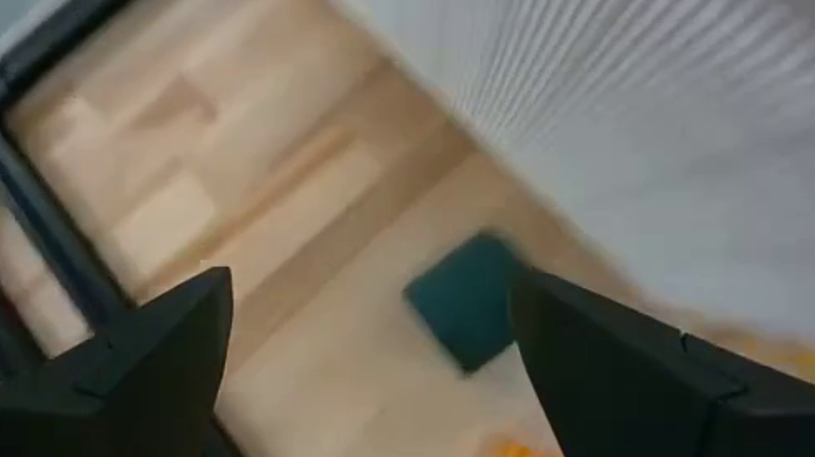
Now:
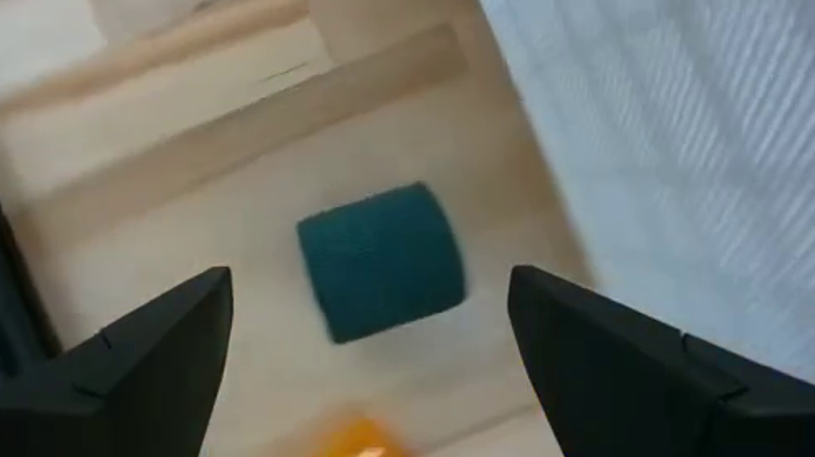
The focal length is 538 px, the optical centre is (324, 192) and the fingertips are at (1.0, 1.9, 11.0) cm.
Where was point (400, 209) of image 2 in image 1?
[474, 256]
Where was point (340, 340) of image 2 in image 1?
[468, 373]
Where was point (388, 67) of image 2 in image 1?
[426, 157]
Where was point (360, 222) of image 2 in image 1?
[450, 274]
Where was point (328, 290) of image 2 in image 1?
[444, 333]
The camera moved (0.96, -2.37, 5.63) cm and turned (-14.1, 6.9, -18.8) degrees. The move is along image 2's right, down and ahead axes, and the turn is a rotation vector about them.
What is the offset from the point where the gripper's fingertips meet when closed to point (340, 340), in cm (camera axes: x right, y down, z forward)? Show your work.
In image 1: (468, 373)
Lens distortion: small
With the camera's turn undone = (468, 373) rotated by (14.1, -6.9, 18.8) degrees = (355, 258)
Shift in y = 258 - 340 = -82 px
Pixels from centre = 258 - 192 = 66 px
Depth = (focal length · move down - pixels from centre · move ahead) / shift = (538 · (-2.37) - 66 · 5.63) / (-82) = (-1275.06 - 371.58) / (-82) = -1646.64 / (-82) = 20.1 cm
Right of the camera = (x - centre x) · depth / focal length = (340 - 324) · 20.1 / 538 = 0.6 cm
Down from the camera = (y - centre y) · depth / focal length = (340 - 192) · 20.1 / 538 = 5.5 cm
From the fingertips = (right, down, depth) - fingertips = (0.6, 5.5, 20.1) - (1.0, 1.9, 11.0) = (-0.4, 3.6, 9.1) cm
Would closing now pinch that exact spot? no
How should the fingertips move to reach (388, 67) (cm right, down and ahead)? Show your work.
In image 1: (426, 157)
Lens distortion: small, but the shift is too small to rely on once the turn is undone
Estimated depth ≈ 22.3 cm
Right of the camera = (x - centre x) · depth / focal length = (388 - 324) · 22.3 / 538 = 2.7 cm
Down from the camera = (y - centre y) · depth / focal length = (67 - 192) · 22.3 / 538 = -5.2 cm
From the fingertips = (right, down, depth) - fingertips = (2.7, -5.2, 22.3) - (1.0, 1.9, 11.0) = (1.7, -7.1, 11.3) cm
Would closing now pinch that exact spot? no
